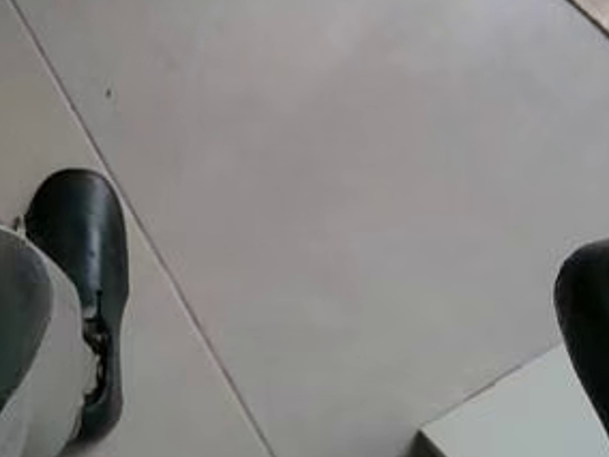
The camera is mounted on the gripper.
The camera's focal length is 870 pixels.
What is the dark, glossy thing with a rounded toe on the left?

It looks like a black shoe.

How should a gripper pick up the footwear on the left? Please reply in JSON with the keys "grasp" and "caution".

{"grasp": "hold it gently by the sides", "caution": "check that nobody is wearing it first"}

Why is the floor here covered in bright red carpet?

It isn't carpeted; the floor is made of smooth, pale grey tiles.

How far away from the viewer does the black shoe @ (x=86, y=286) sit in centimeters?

59.4 centimeters

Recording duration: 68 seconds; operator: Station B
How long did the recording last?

68 seconds

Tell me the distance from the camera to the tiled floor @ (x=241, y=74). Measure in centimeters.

65.8 centimeters

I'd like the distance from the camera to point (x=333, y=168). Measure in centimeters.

67.0 centimeters

